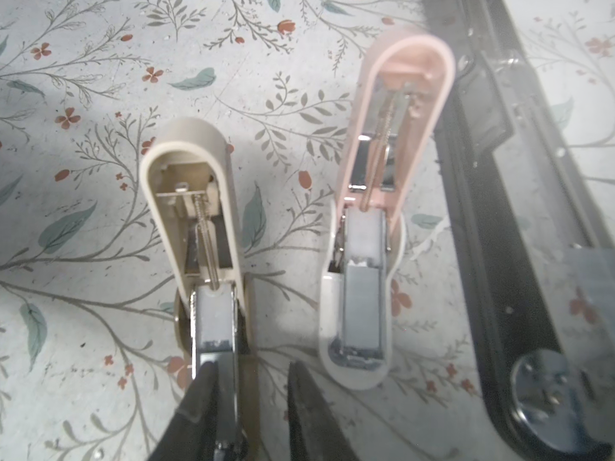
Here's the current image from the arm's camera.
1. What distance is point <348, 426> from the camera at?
about 0.113m
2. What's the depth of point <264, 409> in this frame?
about 0.111m
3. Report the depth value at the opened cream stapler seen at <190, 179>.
about 0.071m
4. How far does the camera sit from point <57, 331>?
about 0.108m
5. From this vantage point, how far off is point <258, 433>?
about 0.099m
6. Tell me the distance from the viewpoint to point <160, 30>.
about 0.166m
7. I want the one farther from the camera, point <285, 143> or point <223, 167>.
point <285, 143>
